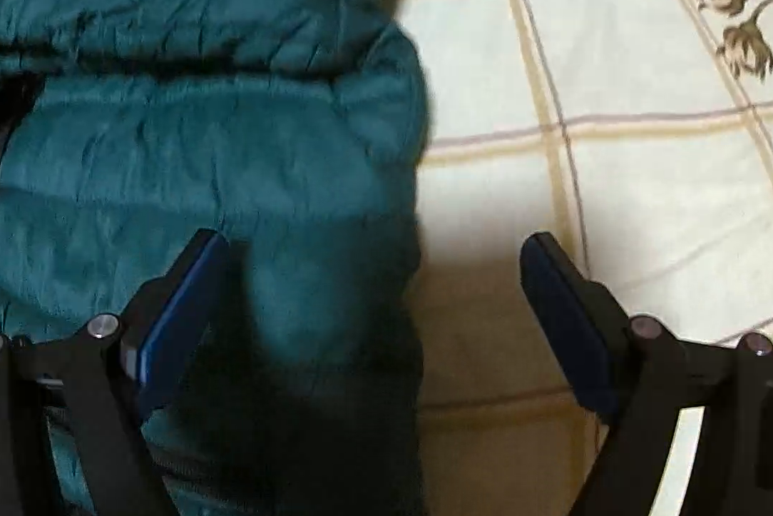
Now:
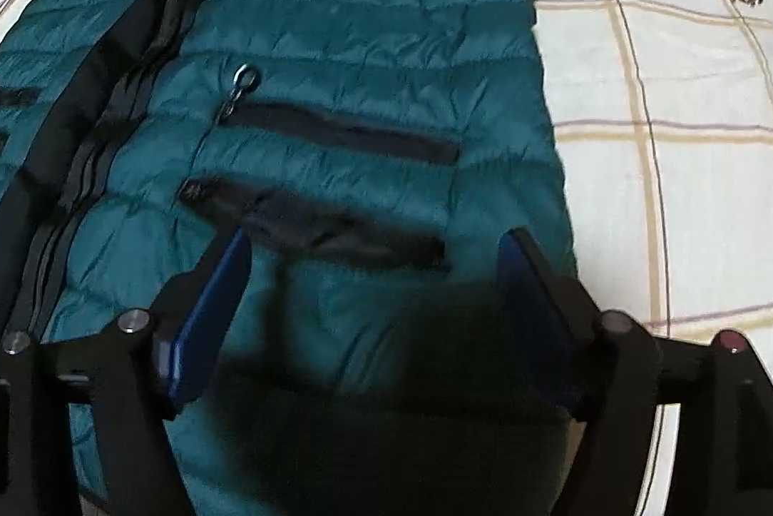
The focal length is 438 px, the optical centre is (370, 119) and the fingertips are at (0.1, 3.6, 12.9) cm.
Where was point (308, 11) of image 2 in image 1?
[81, 231]
